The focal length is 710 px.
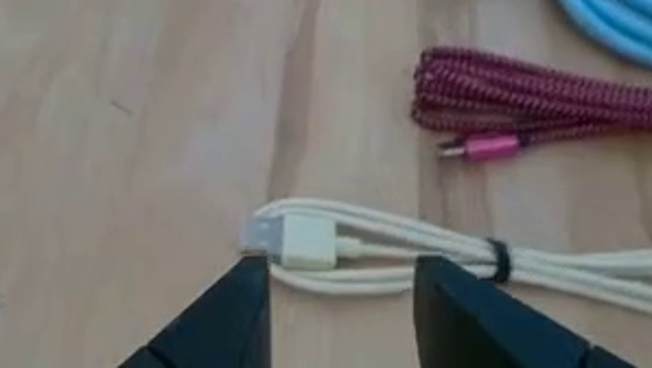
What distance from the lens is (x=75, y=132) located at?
23.2 cm

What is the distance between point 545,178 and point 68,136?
0.157 m

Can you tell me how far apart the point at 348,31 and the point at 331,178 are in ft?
0.218

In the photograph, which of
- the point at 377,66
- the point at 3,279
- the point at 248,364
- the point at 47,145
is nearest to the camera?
the point at 248,364

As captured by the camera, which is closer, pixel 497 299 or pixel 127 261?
pixel 497 299

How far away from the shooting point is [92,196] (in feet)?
0.719

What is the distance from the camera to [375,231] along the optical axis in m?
0.211

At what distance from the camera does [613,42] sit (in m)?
0.260

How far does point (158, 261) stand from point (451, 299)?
0.443ft

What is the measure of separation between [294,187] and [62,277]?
75mm

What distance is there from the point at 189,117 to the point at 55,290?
73 millimetres

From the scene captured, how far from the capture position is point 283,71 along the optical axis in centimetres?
25.3

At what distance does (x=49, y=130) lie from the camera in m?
0.232

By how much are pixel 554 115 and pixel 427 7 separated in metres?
0.069

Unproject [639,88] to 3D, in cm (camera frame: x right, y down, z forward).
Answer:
(10.3, -3.1, 23.9)

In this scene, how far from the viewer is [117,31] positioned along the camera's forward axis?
0.847ft

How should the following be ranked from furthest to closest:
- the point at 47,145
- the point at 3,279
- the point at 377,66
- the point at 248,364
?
the point at 377,66
the point at 47,145
the point at 3,279
the point at 248,364

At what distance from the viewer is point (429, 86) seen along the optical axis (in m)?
0.239

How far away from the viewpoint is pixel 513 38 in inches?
10.60

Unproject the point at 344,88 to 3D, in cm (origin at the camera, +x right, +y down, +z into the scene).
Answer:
(0.6, -3.4, 25.0)

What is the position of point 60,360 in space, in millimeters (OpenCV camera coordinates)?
(-73, 48, 190)

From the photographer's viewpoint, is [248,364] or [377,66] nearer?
[248,364]

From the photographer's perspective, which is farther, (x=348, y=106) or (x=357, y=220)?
(x=348, y=106)
